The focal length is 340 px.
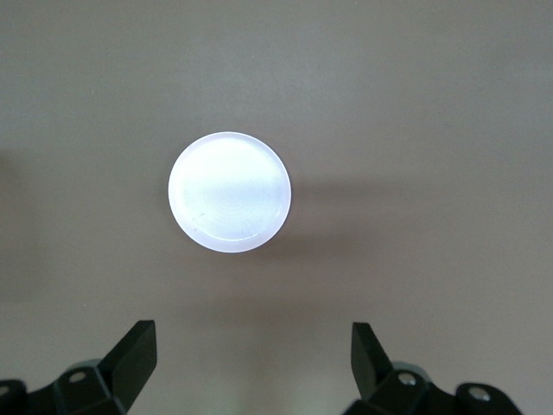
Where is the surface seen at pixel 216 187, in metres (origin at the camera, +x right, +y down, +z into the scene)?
(-0.096, -0.034, 0.519)

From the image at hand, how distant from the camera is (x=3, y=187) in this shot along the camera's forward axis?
1.706ft

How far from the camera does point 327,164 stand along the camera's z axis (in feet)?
1.68

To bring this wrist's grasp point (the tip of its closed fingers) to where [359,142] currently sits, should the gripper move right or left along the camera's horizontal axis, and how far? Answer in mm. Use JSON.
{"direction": "right", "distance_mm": 132}

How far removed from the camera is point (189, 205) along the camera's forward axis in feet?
1.72

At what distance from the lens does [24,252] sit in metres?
0.54

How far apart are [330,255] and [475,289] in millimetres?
253

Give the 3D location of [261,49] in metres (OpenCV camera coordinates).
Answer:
(-0.025, -0.228, 0.478)

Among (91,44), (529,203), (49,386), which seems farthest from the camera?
(529,203)

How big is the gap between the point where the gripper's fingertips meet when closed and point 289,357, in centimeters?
46.6

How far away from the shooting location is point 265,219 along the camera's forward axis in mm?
526

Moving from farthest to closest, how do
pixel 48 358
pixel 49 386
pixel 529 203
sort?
pixel 48 358, pixel 529 203, pixel 49 386

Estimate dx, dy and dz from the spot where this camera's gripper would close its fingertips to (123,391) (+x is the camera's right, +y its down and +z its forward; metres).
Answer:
(-0.045, 0.006, -0.044)

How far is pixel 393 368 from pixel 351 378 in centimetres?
54.1

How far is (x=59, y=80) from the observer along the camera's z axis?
48.6 centimetres

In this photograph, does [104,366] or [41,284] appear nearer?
[104,366]

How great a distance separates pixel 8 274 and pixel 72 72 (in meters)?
0.35

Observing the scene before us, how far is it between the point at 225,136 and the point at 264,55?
0.13m

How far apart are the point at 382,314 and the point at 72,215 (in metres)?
0.53

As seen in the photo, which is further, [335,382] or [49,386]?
[335,382]

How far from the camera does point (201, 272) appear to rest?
1.808ft

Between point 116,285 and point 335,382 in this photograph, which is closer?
point 116,285

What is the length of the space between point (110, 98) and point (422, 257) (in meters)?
0.54

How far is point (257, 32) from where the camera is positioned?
0.47m

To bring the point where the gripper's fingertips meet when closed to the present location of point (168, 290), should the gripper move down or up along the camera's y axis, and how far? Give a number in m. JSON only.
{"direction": "down", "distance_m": 0.076}

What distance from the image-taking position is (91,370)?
0.11 metres

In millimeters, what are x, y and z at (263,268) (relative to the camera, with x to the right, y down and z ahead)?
(-24, 98, 549)
